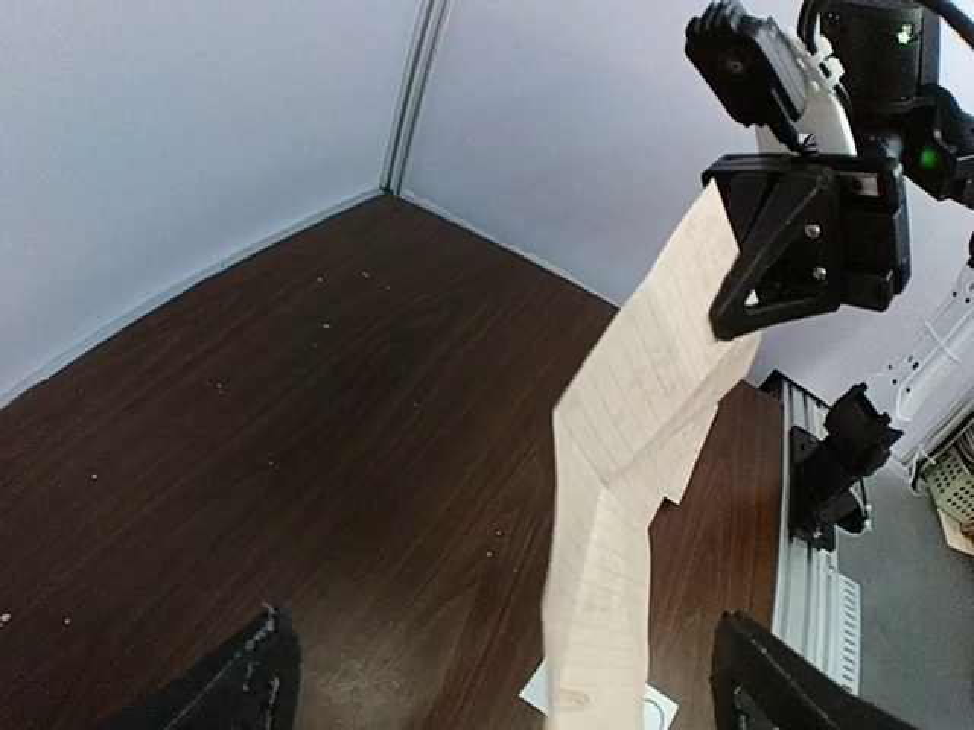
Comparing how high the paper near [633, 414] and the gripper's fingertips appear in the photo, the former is higher.
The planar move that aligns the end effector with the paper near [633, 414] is 4.2 centimeters right and 0.8 centimeters up.
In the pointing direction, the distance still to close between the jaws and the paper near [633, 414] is 8.4 centimeters.
